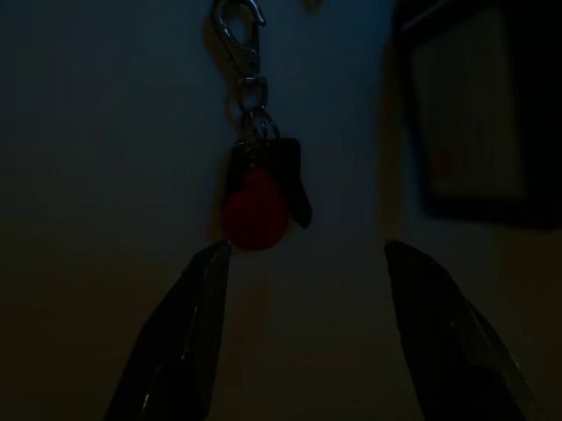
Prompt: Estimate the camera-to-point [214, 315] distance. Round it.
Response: 9 centimeters

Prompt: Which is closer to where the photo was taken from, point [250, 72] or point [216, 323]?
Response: Point [216, 323]

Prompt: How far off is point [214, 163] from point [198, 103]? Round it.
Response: 3 centimeters

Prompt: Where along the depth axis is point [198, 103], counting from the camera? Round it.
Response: 15 centimeters

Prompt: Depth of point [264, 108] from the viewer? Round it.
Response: 15 centimeters

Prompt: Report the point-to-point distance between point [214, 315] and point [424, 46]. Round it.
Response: 13 centimeters

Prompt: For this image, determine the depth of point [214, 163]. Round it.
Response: 16 centimeters

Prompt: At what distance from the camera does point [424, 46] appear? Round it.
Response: 14 centimeters

